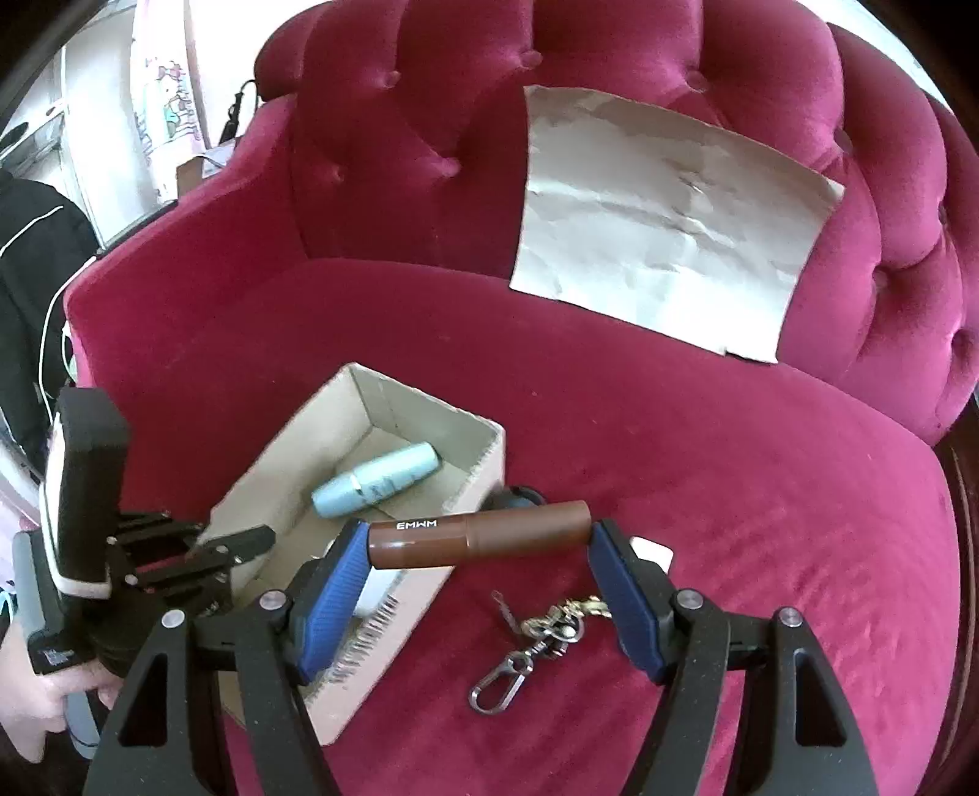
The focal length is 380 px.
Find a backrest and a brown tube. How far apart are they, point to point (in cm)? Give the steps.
Backrest: pixel (409, 125), depth ≈ 34.7 cm
Brown tube: pixel (450, 540), depth ≈ 11.3 cm
Offset in the image plane ≈ 40.9 cm
Depth offset = 34.7 − 11.3 = 23.4 cm
Distance = √(offset in the image plane² + depth offset²) = √(40.9² + 23.4²) = 47.1 cm
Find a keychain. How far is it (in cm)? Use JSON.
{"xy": [552, 631], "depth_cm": 19.1}
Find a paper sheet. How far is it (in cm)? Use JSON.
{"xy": [667, 222], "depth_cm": 30.1}
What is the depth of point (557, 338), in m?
0.345
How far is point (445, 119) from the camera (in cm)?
32.8
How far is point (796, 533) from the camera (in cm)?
20.8
